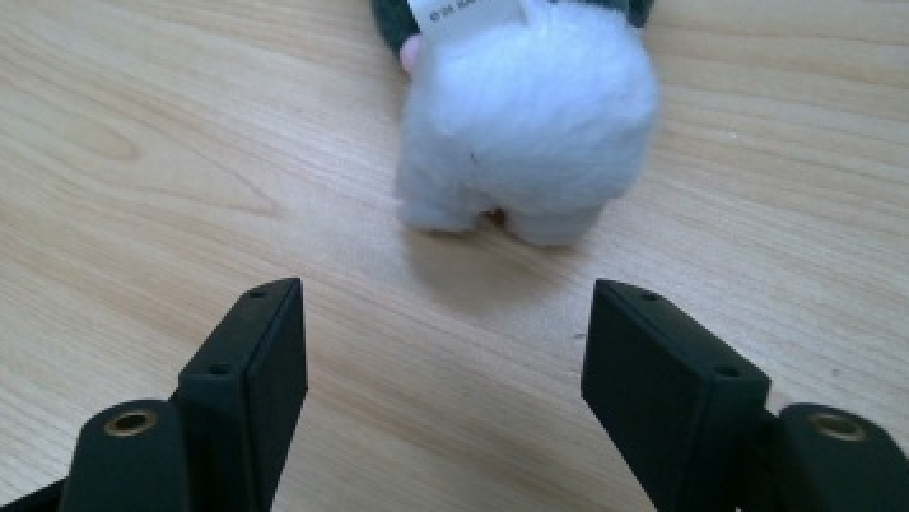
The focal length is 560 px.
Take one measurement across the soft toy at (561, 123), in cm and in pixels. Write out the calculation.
Real size ≈ 4.8 cm
Edge pixels: (406, 104), (651, 135)
Size in pixels = √((651 - 406)² + (135 - 104)²) = 247 px
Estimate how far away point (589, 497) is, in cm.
12.1
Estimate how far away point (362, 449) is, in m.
0.129
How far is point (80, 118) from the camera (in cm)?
16.8
